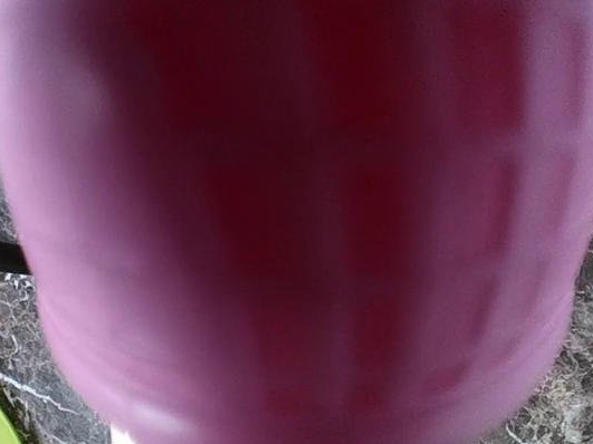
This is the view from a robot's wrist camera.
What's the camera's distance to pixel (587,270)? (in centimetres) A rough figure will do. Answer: 20 centimetres
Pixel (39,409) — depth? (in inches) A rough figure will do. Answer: 10 inches
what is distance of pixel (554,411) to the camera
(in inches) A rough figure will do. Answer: 7 inches
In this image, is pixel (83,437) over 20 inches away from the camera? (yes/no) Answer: no
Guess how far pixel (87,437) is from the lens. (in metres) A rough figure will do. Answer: 0.23 metres
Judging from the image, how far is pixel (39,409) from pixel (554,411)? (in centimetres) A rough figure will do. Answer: 38 centimetres
